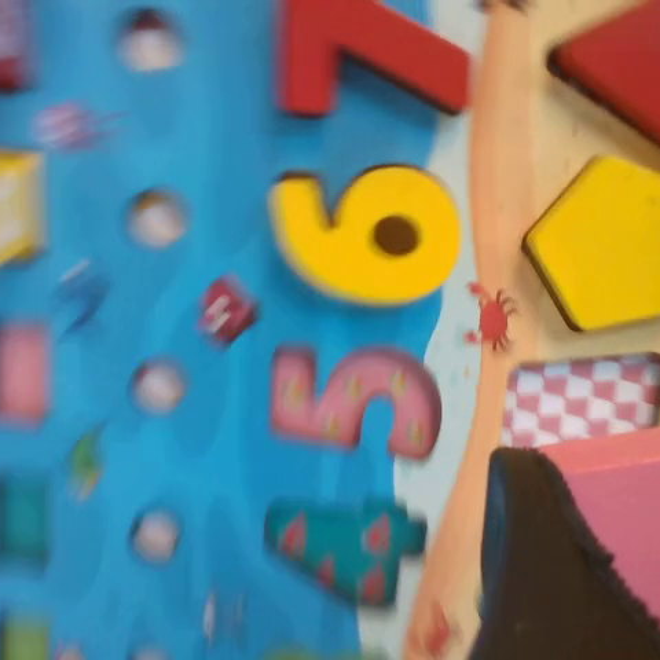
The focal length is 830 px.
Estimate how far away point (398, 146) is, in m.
0.172
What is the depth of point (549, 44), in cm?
16.6
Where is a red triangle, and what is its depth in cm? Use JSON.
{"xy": [648, 68], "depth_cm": 16.1}
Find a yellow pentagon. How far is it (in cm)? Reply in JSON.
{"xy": [622, 241], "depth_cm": 17.0}
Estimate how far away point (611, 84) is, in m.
0.162
